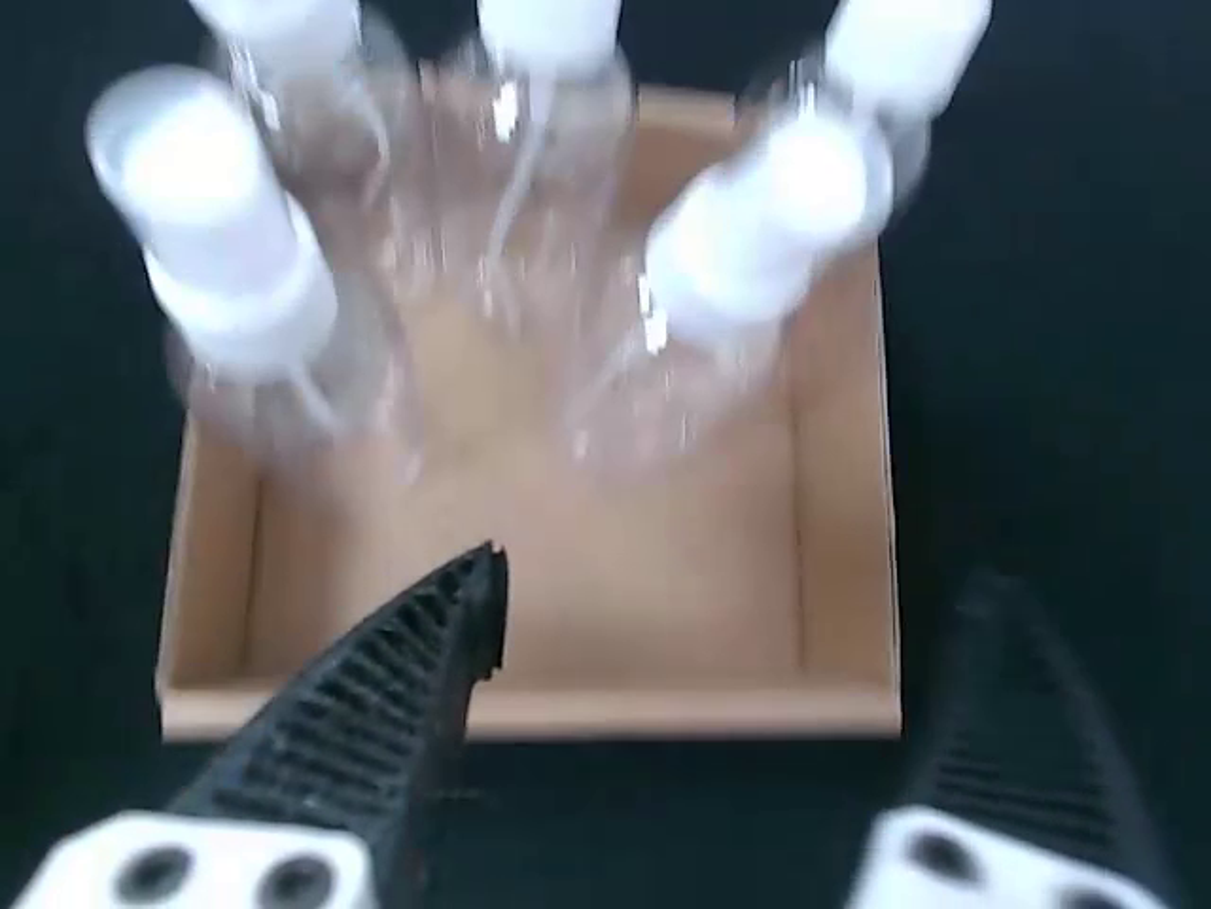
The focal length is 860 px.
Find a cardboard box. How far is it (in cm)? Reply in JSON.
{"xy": [712, 597], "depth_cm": 23.1}
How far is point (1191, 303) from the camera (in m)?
0.260
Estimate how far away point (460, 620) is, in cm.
10.9
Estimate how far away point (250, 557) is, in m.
0.216
